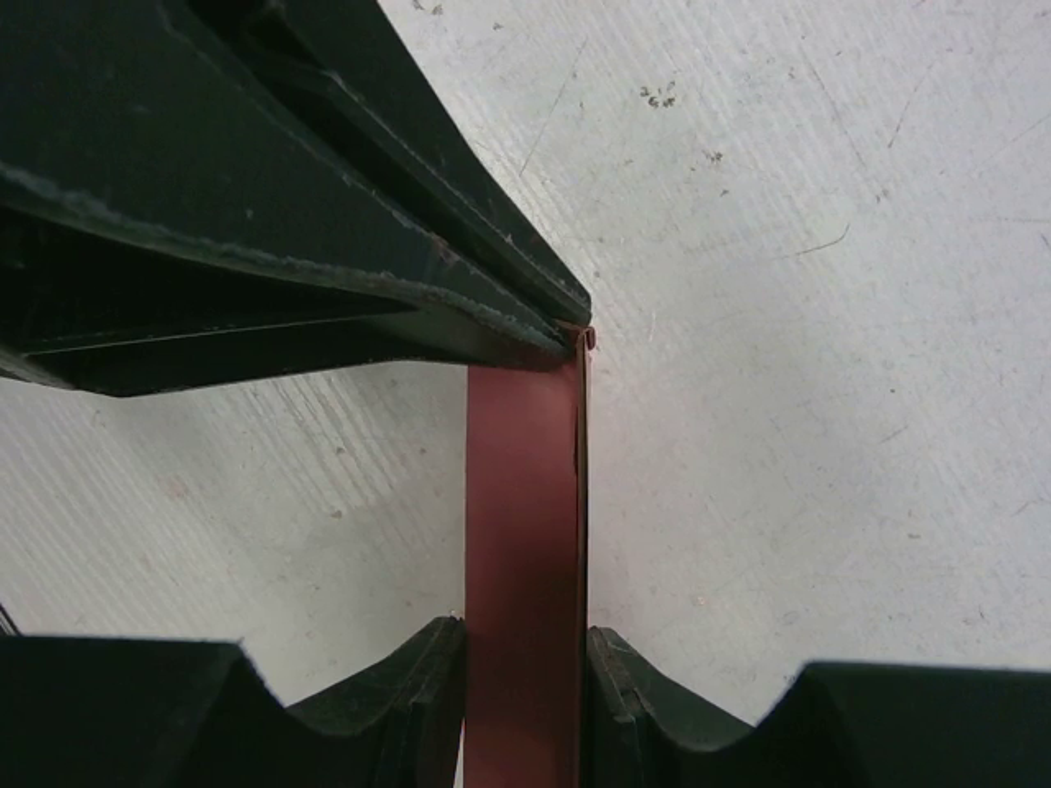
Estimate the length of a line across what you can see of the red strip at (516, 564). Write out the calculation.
Real span ≈ 2.4 cm
Edge pixels: (467, 564), (584, 566)
Span in pixels = √((584 - 467)² + (566 - 564)²) = 117 px
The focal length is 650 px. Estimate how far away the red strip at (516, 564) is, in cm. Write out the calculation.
Depth = focal length × real span / span in pixels = 650 × 2.4 / 117 = 13.3 cm
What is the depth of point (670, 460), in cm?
21.0
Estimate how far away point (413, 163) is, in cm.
7.6
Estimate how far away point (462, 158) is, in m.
0.084
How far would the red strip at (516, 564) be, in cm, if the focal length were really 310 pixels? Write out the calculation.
Depth = focal length × real span / span in pixels = 310 × 2.4 / 117 = 6.4 cm
